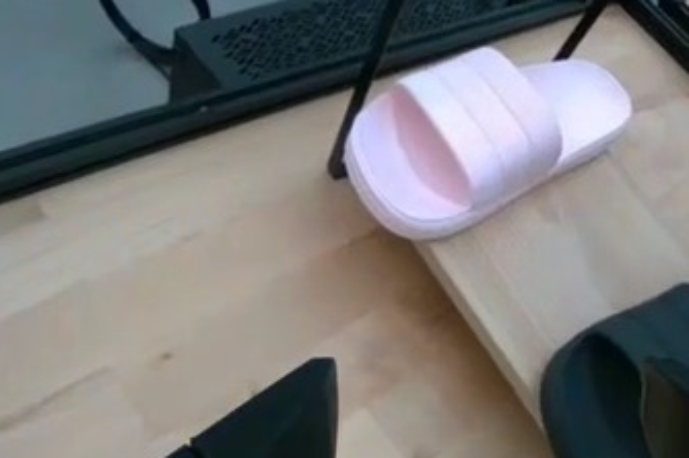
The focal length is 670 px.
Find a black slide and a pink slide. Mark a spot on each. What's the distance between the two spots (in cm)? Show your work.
Black slide: pixel (679, 329), depth ~ 37.2 cm
Pink slide: pixel (481, 124), depth ~ 38.3 cm
Difference across the image ~ 16.0 cm
Depth difference = 38.3 - 37.2 = 1.1 cm
Straight-line distance = sqrt(difference across the image**2 + depth difference**2) = sqrt(16.0**2 + 1.1**2) = 16.0 cm
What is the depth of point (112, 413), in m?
0.330
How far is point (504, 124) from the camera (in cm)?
38.6
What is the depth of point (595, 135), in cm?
46.9
